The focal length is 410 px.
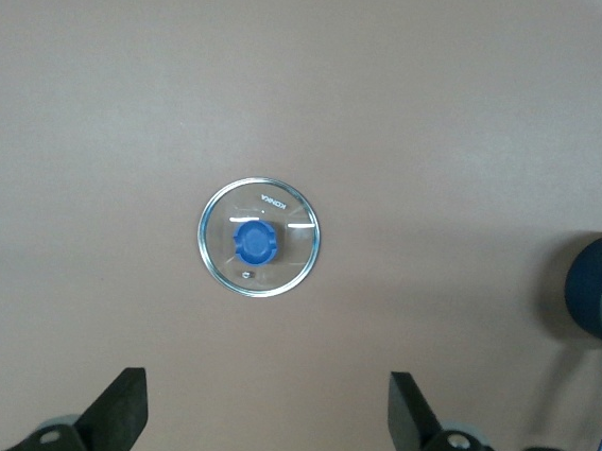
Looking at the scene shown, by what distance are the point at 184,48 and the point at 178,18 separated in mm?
39

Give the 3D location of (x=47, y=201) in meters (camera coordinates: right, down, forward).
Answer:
(-0.367, -0.035, 0.586)

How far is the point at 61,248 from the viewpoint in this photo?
1.948 ft

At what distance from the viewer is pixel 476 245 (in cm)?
59.0

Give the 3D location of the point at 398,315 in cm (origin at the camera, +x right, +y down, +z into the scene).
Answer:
(14.3, 13.3, 60.2)

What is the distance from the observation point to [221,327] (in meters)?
0.60

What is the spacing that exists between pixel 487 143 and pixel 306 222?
274 millimetres

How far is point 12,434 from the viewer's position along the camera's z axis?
62.6 cm

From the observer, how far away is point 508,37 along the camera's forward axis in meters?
0.56

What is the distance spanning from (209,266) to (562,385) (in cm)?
55.5

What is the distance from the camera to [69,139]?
1.892ft

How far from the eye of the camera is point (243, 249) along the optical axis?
1.750ft

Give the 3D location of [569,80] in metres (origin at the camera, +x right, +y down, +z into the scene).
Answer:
(0.363, -0.197, 0.565)

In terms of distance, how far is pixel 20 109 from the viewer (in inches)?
22.55

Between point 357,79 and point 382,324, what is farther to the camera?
point 382,324

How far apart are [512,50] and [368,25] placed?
0.642 feet

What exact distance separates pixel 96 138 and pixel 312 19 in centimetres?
34.1

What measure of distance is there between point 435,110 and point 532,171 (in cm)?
16.1

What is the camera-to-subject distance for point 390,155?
1.894 feet

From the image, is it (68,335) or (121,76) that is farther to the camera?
(68,335)
